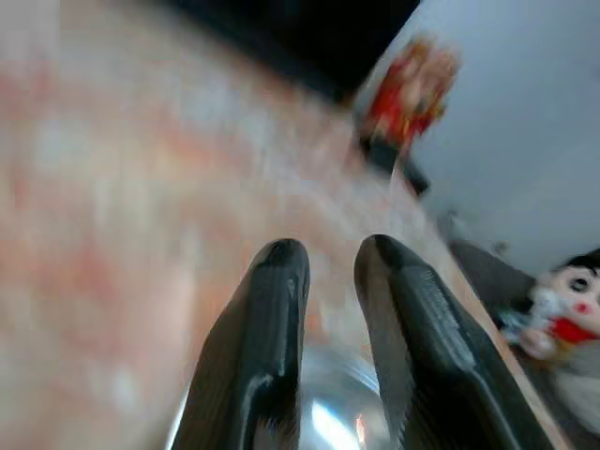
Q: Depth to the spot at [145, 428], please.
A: Approx. 18.6 cm
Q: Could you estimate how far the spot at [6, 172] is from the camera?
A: Approx. 23.8 cm
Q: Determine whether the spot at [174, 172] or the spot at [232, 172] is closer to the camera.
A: The spot at [174, 172]
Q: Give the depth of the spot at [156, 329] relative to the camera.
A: Approx. 22.5 cm
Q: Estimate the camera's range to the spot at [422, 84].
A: Approx. 93.7 cm
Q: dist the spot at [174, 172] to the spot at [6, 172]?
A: Approx. 12.6 cm
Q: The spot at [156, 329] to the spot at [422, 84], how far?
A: Approx. 90.4 cm
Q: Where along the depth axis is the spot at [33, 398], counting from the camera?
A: Approx. 16.9 cm
